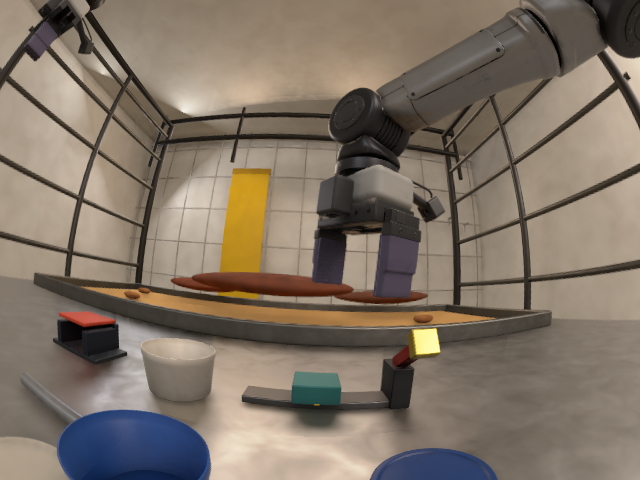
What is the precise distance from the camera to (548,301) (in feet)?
5.66

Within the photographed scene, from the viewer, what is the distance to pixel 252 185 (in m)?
3.04

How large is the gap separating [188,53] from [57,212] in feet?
6.98

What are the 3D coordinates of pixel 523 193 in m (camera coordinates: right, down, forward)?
(2.358, -0.539, 2.198)

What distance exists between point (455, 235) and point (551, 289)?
126.0 centimetres

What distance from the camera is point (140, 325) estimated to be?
0.52 m

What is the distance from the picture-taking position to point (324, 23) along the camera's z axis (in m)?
1.52

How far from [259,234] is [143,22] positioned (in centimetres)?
267.1

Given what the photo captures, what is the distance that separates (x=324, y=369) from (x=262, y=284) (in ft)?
1.71

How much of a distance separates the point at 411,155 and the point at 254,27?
2.66 metres

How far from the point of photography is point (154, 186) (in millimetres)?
2042

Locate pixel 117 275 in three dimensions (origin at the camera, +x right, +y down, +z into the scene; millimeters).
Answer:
(-2812, 493, 2660)

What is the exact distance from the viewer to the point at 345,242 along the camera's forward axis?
304mm

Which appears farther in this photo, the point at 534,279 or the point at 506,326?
the point at 534,279

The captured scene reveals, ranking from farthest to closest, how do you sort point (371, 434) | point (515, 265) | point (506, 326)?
1. point (515, 265)
2. point (506, 326)
3. point (371, 434)

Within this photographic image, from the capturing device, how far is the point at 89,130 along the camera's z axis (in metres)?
1.84

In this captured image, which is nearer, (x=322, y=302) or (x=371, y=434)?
(x=371, y=434)

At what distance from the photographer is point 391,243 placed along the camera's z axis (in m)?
0.19

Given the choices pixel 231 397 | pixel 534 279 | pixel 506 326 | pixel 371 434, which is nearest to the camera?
pixel 371 434

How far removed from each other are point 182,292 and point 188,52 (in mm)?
2208

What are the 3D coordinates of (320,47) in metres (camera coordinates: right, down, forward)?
(0.005, -1.736, 1.795)

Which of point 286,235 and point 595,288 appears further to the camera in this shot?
point 286,235

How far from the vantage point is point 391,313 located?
1.29 m
